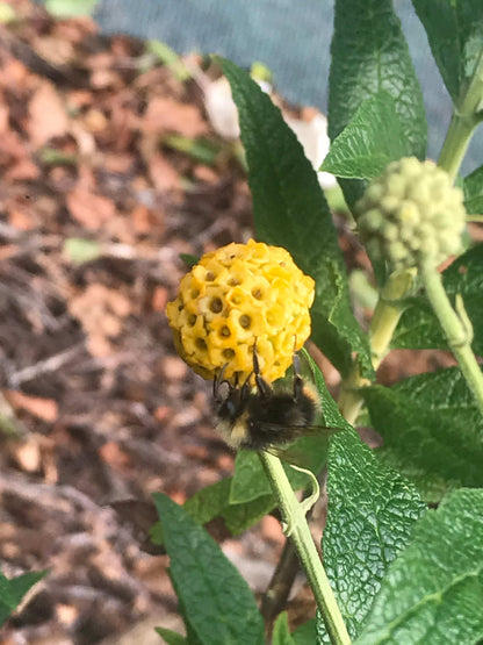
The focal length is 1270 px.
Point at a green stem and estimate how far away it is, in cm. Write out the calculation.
Position in the image: (305, 549)
Opposite edges: (264, 451), (343, 644)
Size in pixels = √((343 − 264)² + (644 − 451)²) = 209 px
Physical size ≈ 2.5 cm
Distance from the camera = focal length × physical size / size in pixels = 1270 × 2.5 / 209 = 15.2 cm
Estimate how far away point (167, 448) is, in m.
0.37
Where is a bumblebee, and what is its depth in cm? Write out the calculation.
Position in the image: (266, 410)
Opposite edges: (216, 411), (319, 409)
Size in pixels = √((319 − 216)² + (411 − 409)²) = 103 px
Physical size ≈ 1.4 cm
Distance from the camera = focal length × physical size / size in pixels = 1270 × 1.4 / 103 = 17.3 cm
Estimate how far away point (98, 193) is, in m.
0.42
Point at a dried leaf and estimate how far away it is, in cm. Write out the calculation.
Position in the image: (47, 115)
Opposite edges: (43, 144), (49, 83)
Size in pixels = √((49 − 43)² + (144 − 83)²) = 61 px
Physical size ≈ 2.1 cm
Distance from the camera = focal length × physical size / size in pixels = 1270 × 2.1 / 61 = 43.7 cm
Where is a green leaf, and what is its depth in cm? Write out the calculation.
Position in the image: (297, 217)
Opposite edges: (223, 59), (367, 373)
Size in pixels = √((367 − 223)² + (373 − 59)²) = 345 px
Physical size ≈ 5.4 cm
Distance from the camera = focal length × physical size / size in pixels = 1270 × 5.4 / 345 = 19.9 cm
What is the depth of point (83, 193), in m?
0.42
